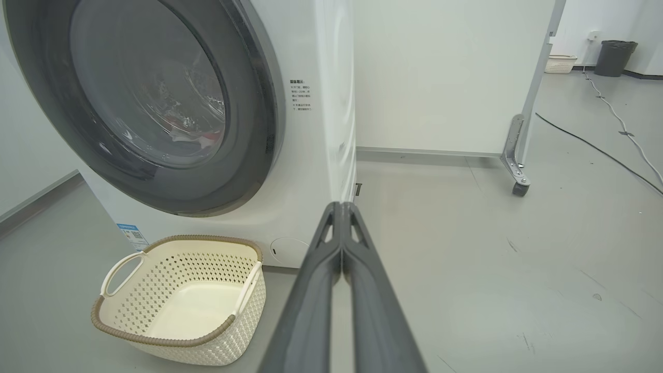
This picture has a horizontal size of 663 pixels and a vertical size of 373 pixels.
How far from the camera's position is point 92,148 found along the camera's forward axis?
18.45 inches

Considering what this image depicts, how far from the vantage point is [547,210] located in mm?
800

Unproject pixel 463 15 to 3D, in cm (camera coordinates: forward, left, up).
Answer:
(72.6, -38.8, 54.7)

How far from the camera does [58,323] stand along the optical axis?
0.57 metres

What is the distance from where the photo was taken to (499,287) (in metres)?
0.59

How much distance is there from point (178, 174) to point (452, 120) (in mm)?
879

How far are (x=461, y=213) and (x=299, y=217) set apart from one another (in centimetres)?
56.6

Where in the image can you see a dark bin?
(617, 57)

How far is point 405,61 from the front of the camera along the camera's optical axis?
32.52 inches

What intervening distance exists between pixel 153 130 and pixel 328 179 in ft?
1.29

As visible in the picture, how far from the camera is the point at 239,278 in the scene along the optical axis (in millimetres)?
610

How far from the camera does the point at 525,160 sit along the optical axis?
105.8 cm

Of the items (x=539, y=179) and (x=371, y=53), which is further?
(x=539, y=179)

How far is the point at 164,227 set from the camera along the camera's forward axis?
24.12 inches

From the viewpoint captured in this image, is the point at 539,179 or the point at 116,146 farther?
the point at 539,179

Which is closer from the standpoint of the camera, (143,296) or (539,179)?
(143,296)

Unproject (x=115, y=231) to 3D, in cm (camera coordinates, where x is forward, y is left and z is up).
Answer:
(83.8, 72.8, -9.8)

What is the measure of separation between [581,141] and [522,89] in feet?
2.29
